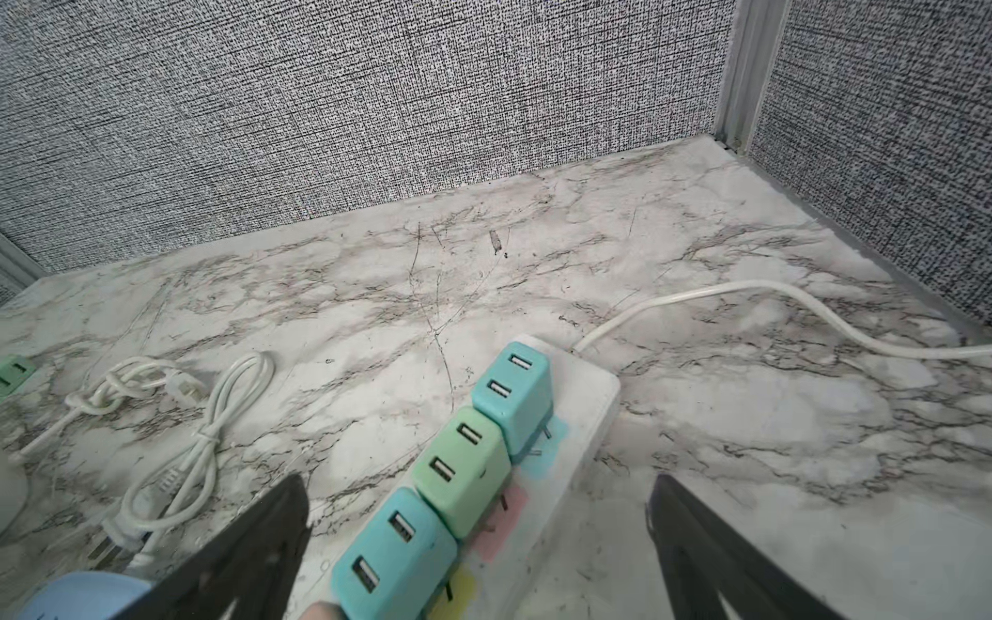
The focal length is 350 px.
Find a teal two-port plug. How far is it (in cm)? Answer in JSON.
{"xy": [387, 575], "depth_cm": 12.7}
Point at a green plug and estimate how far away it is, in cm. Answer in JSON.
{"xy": [463, 466], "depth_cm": 14.9}
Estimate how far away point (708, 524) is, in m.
0.074
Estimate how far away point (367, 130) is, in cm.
50.8
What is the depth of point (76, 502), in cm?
27.4
